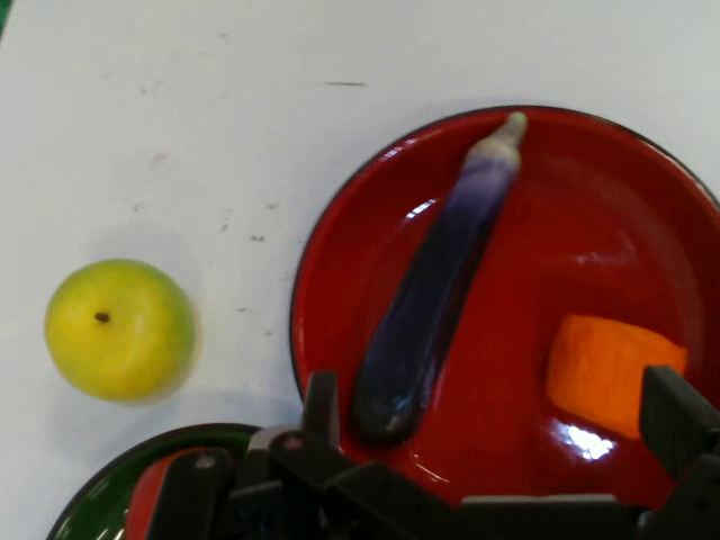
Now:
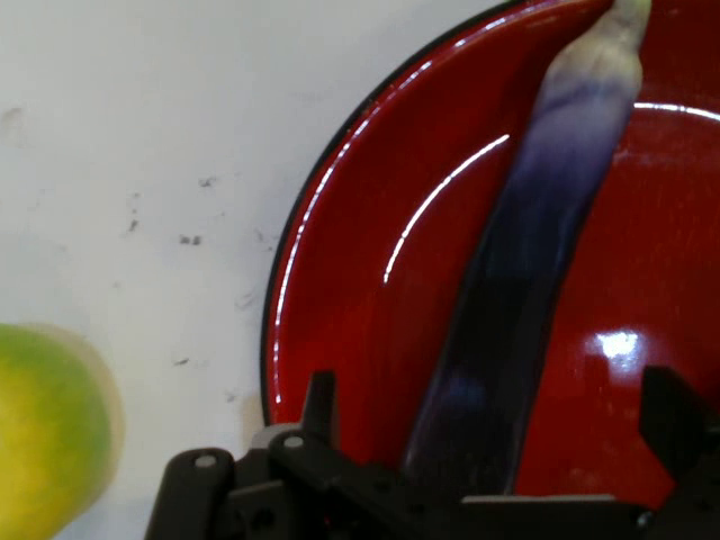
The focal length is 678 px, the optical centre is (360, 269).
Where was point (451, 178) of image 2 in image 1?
[416, 213]
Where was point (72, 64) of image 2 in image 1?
[202, 132]
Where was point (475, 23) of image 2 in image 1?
[432, 125]
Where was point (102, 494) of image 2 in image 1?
[181, 386]
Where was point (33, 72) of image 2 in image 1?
[177, 134]
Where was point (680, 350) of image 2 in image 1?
[538, 322]
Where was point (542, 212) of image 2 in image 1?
[457, 227]
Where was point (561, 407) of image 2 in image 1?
[466, 351]
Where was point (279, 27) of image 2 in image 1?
[327, 121]
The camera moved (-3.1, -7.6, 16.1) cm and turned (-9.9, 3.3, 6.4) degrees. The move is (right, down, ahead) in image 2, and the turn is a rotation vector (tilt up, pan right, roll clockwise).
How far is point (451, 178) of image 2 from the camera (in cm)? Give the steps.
In image 1: (416, 213)
Lens distortion: small
Corrected for the turn = (416, 213) rotated by (9.9, -3.3, -6.4) degrees = (364, 89)
Parallax in y = 89 - 178 = -89 px
Pixels from centre = 89 - 269 = -180 px
Depth = (focal length * move down - pixels from centre * move ahead) / parallax = (678 * (-7.6) - (-180) * 16.1) / (-89) = (-5152.8 - (-2898)) / (-89) = -2254.8 / (-89) = 25.3 cm
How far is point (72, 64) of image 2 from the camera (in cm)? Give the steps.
In image 1: (202, 132)
Lens distortion: small
Corrected for the turn = (202, 132) rotated by (9.9, -3.3, -6.4) degrees = (129, 24)
Parallax in x = 129 - 72 = 57 px
Pixels from centre = 129 - 360 = -231 px
Depth = (focal length * move right - pixels from centre * move ahead) / parallax = (678 * (-3.1) - (-231) * 16.1) / 57 = (-2101.8 - (-3719.1)) / 57 = 1617.3 / 57 = 28.4 cm
